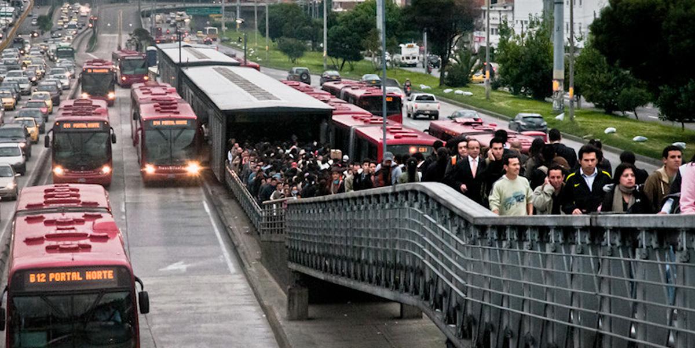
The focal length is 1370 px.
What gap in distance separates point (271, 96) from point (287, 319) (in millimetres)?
20844

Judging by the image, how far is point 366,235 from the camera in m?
19.6

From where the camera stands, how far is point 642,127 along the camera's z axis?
63219 millimetres

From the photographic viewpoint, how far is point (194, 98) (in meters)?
55.1

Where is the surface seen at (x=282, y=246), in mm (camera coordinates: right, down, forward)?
(-1322, 1476, 28125)

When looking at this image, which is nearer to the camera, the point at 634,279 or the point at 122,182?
the point at 634,279

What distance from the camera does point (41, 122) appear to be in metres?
67.2

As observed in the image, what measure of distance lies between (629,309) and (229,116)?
109 ft

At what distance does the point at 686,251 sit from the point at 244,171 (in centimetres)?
3025

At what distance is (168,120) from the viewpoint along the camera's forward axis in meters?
45.9

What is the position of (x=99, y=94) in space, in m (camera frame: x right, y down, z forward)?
(-14.19, -4.52, 78.56)

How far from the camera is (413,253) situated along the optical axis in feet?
53.3

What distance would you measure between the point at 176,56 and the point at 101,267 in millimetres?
57182

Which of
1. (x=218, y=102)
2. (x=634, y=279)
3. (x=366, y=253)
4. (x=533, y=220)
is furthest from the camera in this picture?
(x=218, y=102)

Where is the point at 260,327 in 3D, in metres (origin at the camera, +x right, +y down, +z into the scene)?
(-1.59, 2.82, 25.19)

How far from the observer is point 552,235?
1046 cm

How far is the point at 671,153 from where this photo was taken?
38.5 feet

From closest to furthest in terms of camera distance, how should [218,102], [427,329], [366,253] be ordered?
[366,253] < [427,329] < [218,102]

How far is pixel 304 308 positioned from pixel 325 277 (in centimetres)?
207

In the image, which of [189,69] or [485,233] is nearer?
[485,233]

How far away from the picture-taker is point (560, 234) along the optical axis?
10.3 metres

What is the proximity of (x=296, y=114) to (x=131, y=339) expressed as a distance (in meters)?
24.4

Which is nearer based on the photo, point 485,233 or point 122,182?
point 485,233
